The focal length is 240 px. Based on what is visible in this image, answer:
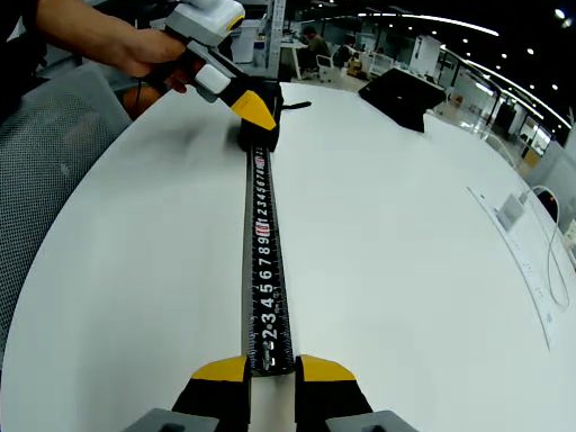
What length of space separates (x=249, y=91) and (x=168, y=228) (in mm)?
148

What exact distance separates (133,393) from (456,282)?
0.271 meters

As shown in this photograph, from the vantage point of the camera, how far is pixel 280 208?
212 mm

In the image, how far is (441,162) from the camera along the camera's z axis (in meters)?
0.368

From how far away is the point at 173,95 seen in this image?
458mm

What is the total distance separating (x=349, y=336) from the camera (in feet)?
0.450

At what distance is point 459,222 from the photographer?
0.814 feet

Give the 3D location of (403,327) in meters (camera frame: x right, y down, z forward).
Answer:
(0.085, 0.079, 0.145)

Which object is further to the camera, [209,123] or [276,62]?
[276,62]

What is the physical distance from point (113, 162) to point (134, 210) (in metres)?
0.121

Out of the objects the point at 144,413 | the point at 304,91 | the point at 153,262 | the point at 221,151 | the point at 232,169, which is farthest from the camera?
the point at 304,91

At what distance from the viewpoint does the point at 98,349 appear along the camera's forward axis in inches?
3.91

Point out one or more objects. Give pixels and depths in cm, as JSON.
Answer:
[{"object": "blade", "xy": [262, 258], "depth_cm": 15.6}]

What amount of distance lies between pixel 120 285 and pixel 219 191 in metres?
0.123

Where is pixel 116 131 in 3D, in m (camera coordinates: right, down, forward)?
(-0.296, -0.160, 0.321)

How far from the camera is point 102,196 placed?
0.650 ft

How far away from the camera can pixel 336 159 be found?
292 millimetres

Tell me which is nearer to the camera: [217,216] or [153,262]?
[153,262]
